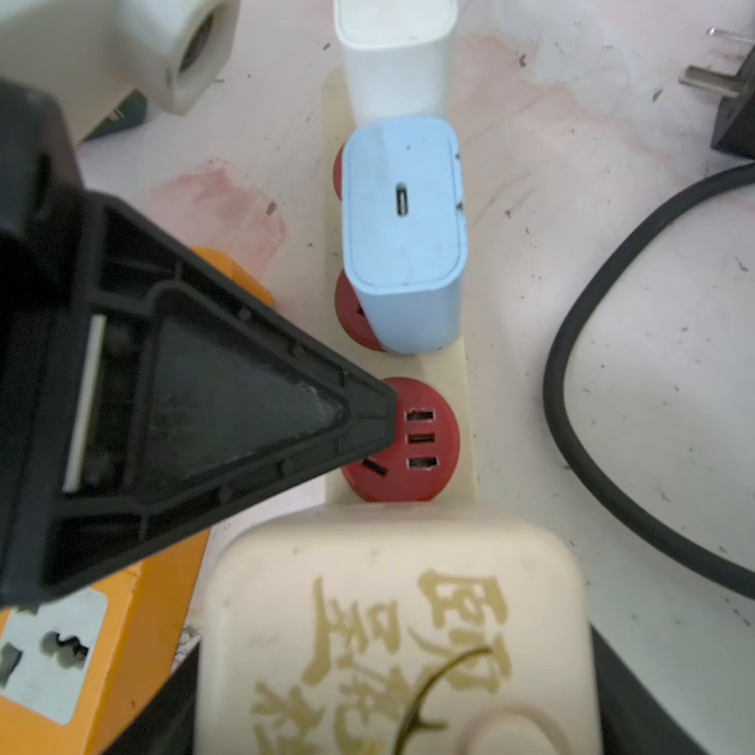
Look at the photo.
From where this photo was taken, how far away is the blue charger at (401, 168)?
Roughly 12.3 centimetres

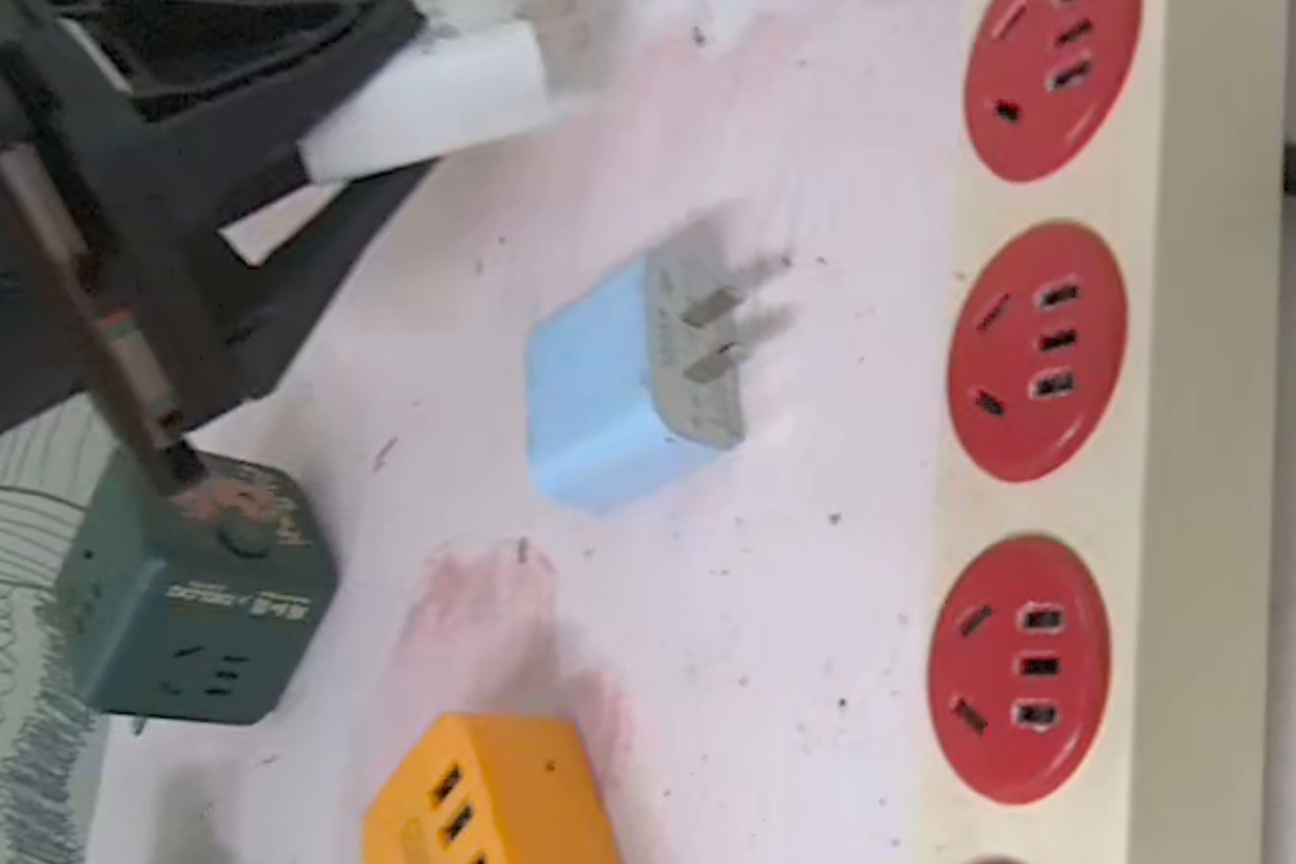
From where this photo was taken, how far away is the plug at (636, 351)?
Roughly 29.1 centimetres

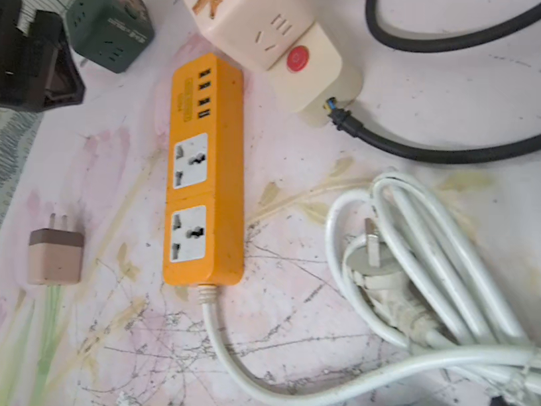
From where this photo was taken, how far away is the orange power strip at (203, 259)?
Roughly 29.4 centimetres

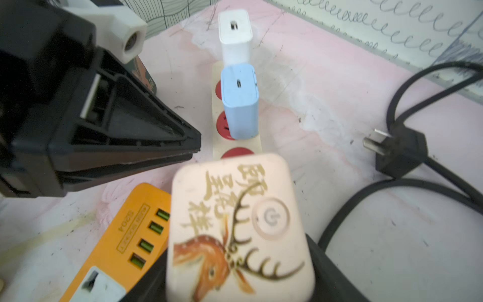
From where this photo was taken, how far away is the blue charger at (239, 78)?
Roughly 13.6 centimetres

